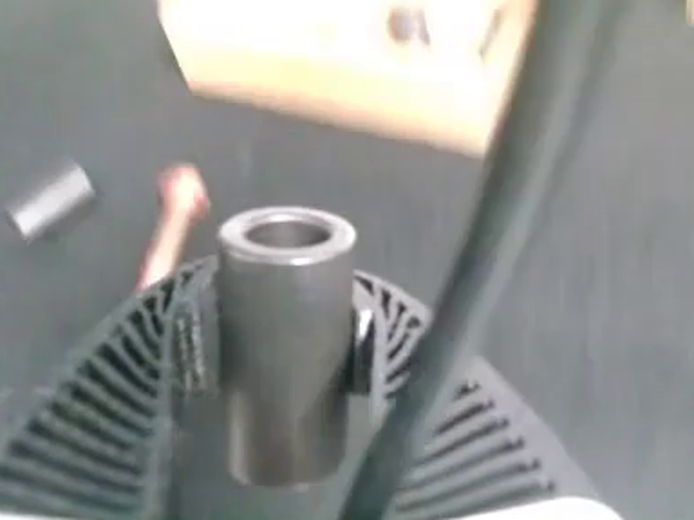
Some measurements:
the dark sleeve at (x=282, y=351) distance from lens: 111 mm.
the loose sleeve at (x=51, y=197) longest dimension: 37 mm.
the loose sleeve at (x=51, y=197) depth: 359 mm.
